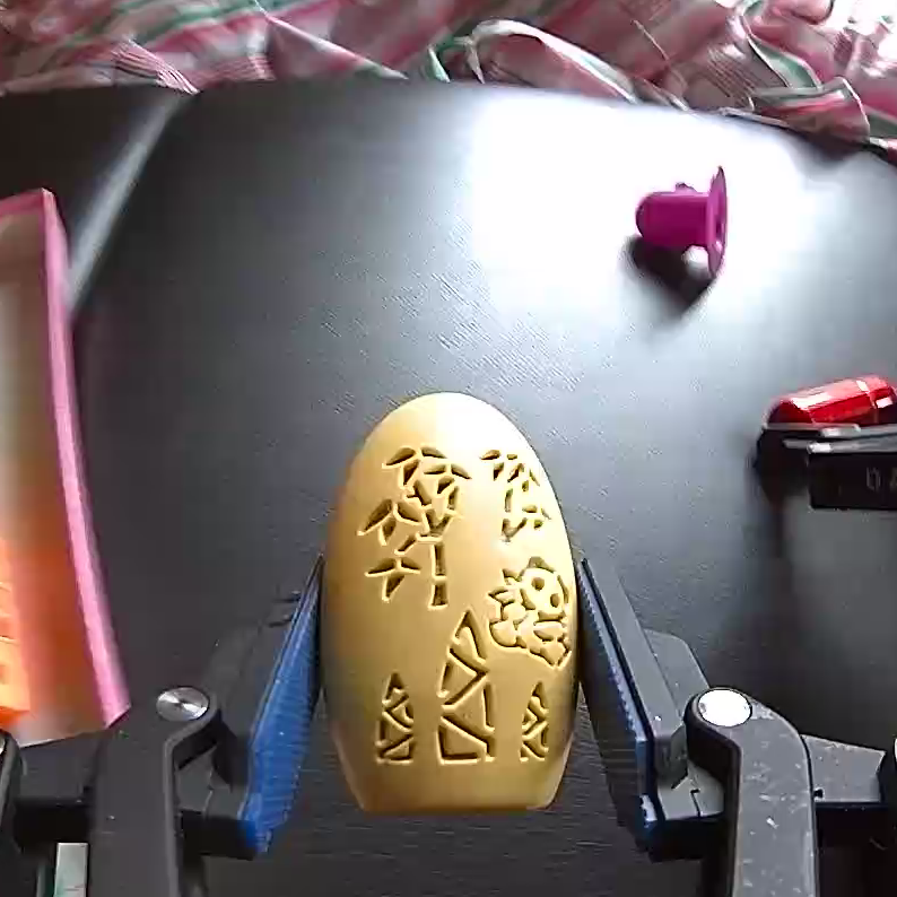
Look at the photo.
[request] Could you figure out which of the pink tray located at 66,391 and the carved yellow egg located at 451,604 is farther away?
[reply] Looking at the pink tray located at 66,391 and the carved yellow egg located at 451,604, the one further back is the pink tray.
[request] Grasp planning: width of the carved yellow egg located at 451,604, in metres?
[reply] Side to side, the width of the carved yellow egg located at 451,604 is about 0.040 metres.
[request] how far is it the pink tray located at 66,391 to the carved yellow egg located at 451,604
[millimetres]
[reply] As the crow flies, the pink tray located at 66,391 to the carved yellow egg located at 451,604 is 161 millimetres.
